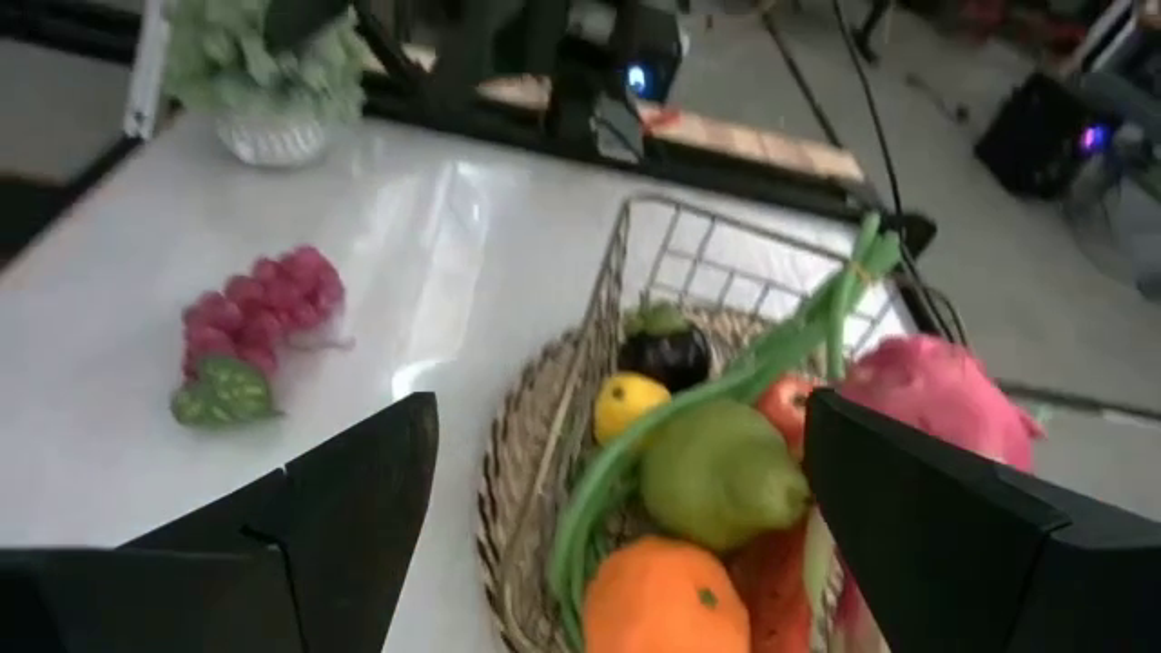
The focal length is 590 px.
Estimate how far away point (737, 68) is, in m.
3.094
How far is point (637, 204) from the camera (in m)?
0.604
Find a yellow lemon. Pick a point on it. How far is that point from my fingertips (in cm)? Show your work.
Where the fingertips would meet: at (632, 422), depth ≈ 10.9 cm
Yellow lemon: at (630, 396), depth ≈ 33.5 cm
Forward = object depth - fingertip depth = 33.5 - 10.9 = 22.6 cm
Right of the fingertips ≈ 2.1 cm
Down from the fingertips ≈ 2.3 cm
Straight-line distance = √(forward² + right² + down²) = √(22.6² + 2.1² + 2.3²) = 22.8 cm
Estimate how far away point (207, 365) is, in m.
0.320
